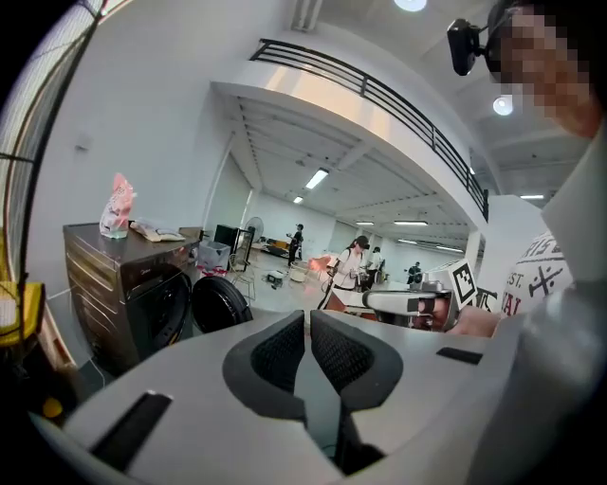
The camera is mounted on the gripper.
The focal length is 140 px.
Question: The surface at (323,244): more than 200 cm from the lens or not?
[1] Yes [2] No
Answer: [1] Yes

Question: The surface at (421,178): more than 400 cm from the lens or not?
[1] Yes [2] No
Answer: [2] No

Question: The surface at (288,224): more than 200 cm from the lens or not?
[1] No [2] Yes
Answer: [2] Yes

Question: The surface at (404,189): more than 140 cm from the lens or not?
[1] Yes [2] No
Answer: [1] Yes

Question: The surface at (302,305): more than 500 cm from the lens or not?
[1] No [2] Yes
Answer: [1] No

